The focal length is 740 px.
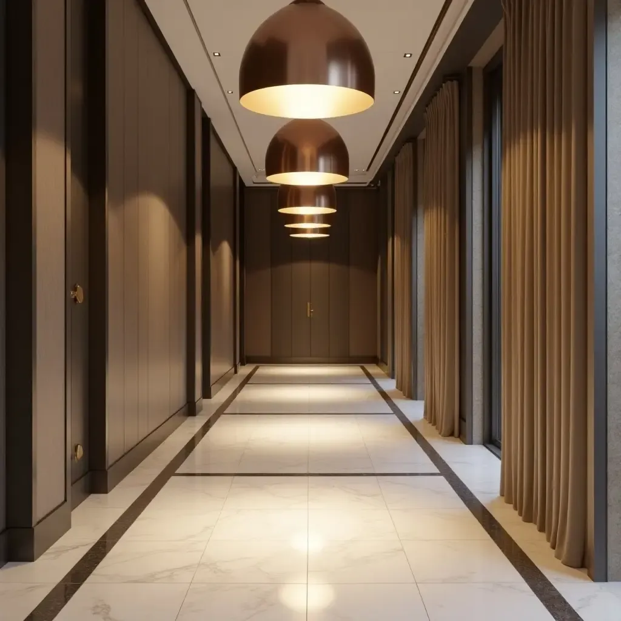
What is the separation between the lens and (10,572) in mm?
3645

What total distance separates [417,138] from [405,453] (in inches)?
206

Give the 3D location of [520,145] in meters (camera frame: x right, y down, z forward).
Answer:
(1.33, -1.05, 4.70)

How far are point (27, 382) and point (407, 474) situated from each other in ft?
10.1

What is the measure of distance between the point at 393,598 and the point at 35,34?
128 inches

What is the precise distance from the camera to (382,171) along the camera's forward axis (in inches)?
520

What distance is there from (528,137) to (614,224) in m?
1.18

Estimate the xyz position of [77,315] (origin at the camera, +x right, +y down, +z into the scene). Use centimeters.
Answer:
(-155, 3, 493)

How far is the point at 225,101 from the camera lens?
876 centimetres

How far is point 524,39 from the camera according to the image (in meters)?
4.66

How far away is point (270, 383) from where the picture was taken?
38.8 ft

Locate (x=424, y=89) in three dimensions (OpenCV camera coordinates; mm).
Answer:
(1227, -2373, 7945)

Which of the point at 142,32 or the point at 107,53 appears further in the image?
the point at 142,32

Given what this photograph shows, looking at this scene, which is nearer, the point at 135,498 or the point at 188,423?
the point at 135,498

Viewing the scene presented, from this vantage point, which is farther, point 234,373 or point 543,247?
point 234,373

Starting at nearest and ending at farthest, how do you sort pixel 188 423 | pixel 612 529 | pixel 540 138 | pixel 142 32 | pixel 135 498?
pixel 612 529
pixel 540 138
pixel 135 498
pixel 142 32
pixel 188 423

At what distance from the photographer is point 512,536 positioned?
4.23m

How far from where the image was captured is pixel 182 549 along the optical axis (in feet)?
13.1

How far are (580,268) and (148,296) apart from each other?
156 inches

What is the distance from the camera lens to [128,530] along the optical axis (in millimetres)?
4332

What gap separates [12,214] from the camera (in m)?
3.75

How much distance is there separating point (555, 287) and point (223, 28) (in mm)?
3864

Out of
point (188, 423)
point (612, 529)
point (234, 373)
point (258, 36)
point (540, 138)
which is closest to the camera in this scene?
point (258, 36)
